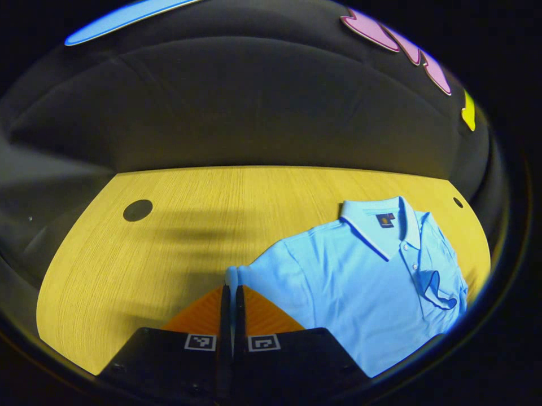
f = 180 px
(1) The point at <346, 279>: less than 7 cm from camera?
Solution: No
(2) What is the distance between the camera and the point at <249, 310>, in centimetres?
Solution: 9.7 cm
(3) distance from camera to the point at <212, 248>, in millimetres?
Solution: 203 mm
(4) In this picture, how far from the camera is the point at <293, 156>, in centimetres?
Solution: 32.8 cm
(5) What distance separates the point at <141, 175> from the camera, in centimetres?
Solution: 29.0 cm
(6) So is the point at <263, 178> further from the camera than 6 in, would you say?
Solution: Yes
